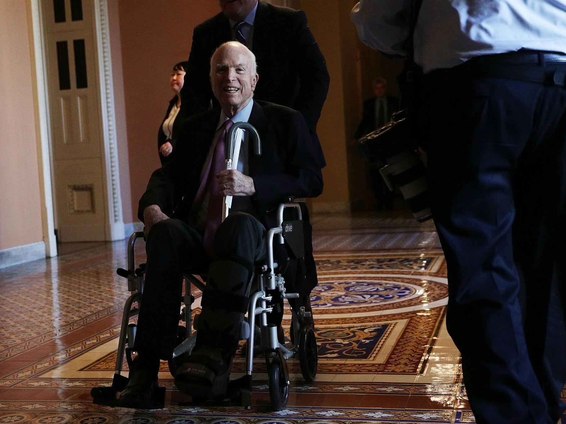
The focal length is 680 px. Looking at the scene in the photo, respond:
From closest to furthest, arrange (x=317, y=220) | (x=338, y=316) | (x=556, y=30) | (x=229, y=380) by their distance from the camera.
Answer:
(x=556, y=30), (x=229, y=380), (x=338, y=316), (x=317, y=220)

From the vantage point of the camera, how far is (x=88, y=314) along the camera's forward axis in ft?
11.3

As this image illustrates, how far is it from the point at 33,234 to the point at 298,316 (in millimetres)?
4428

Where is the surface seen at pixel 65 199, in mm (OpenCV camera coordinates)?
(-2394, -140, 7432)

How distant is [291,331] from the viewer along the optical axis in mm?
2262

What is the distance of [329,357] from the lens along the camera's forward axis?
244 centimetres

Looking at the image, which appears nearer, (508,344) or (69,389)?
(508,344)

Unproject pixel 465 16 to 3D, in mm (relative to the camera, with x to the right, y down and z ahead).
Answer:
(344, -368, 1281)

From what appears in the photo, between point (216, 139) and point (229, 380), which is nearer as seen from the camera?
point (229, 380)

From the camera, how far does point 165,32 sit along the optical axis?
7908mm

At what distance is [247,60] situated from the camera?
6.96ft

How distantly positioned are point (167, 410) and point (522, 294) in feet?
3.47

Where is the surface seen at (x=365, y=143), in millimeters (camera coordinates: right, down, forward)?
(174, -145, 1435)

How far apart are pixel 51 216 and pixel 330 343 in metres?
4.27

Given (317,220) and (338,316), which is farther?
(317,220)

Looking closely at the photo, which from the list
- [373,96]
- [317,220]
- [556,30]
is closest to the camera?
[556,30]

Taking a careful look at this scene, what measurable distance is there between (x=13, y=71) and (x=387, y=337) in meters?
4.42

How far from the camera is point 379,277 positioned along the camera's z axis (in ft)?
13.6

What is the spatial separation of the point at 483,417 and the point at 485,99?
603 mm

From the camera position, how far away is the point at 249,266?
1.79 m

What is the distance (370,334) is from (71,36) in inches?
222

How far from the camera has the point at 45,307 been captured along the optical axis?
3.72 metres

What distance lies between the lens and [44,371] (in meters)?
2.45
